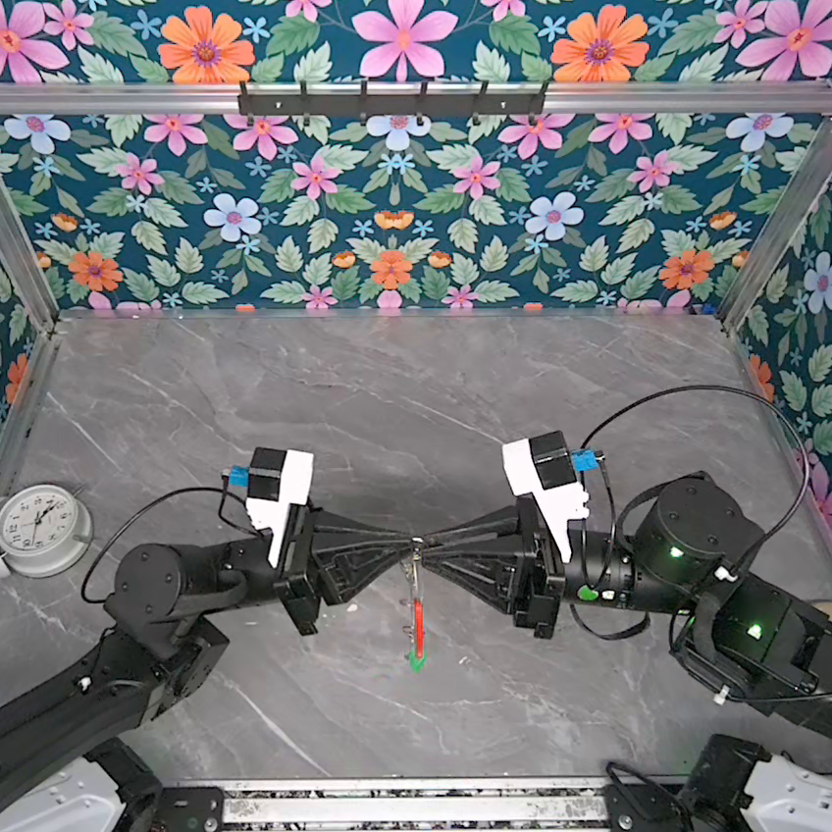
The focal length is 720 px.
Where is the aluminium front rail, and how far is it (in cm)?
(509, 827), 76.3 cm
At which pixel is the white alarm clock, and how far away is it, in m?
(31, 531), 0.927 m
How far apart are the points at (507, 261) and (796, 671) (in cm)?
80.8
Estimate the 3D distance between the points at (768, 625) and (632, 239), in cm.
78.3
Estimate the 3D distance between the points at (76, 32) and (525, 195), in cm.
65.8
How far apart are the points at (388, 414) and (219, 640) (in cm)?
55.1
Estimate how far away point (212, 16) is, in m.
0.878
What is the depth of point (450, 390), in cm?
112.6
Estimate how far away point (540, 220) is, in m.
1.129
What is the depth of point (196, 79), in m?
0.943
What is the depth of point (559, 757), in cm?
80.3
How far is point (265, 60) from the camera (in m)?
0.928
